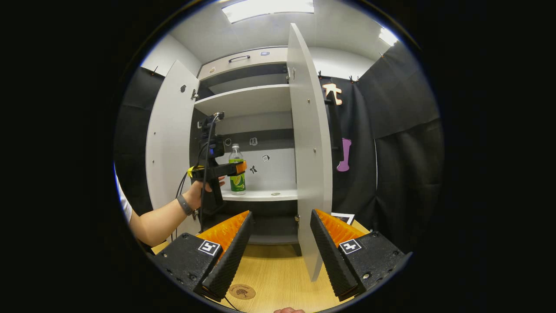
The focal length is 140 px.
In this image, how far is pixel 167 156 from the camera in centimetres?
42.4

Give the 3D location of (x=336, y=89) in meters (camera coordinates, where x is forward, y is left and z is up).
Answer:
(0.930, -0.522, 0.764)

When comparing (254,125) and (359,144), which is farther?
(359,144)

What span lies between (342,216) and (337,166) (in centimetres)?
46.1

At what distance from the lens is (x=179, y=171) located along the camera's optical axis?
1.634 feet

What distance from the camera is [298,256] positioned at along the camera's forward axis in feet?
1.645

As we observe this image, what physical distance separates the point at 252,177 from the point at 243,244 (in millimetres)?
691

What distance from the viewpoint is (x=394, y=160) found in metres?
0.786

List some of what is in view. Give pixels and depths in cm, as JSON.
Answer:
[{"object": "cabinet", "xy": [260, 93], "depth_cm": 48.2}, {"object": "wooden table", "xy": [278, 274], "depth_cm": 39.1}, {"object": "bottle", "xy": [237, 183], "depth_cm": 57.0}]

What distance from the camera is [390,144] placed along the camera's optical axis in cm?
80.2

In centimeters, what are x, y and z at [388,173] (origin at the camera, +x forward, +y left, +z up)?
(85.1, -89.3, -2.8)

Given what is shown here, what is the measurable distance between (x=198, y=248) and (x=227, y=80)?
75.6cm

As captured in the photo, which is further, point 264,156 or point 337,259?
point 264,156

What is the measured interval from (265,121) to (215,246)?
758 millimetres

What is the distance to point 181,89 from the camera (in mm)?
410

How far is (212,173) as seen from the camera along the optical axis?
0.303 meters

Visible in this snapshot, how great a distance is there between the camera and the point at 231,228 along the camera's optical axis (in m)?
0.114

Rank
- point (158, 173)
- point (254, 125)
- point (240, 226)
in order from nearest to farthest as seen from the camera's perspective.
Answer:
point (240, 226)
point (158, 173)
point (254, 125)
